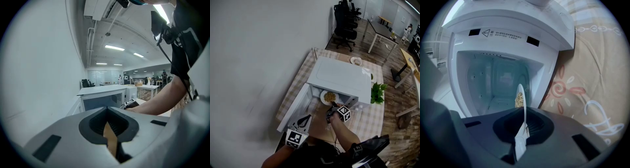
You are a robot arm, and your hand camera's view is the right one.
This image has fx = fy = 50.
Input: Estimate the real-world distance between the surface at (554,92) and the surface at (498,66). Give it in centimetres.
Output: 29.5cm
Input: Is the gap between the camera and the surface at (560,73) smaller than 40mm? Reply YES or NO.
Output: NO
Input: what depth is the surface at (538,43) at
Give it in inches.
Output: 2.8in
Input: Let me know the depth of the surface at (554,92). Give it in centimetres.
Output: 11.2cm
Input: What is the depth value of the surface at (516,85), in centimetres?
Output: 33.9cm
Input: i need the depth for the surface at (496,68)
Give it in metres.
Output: 0.264m
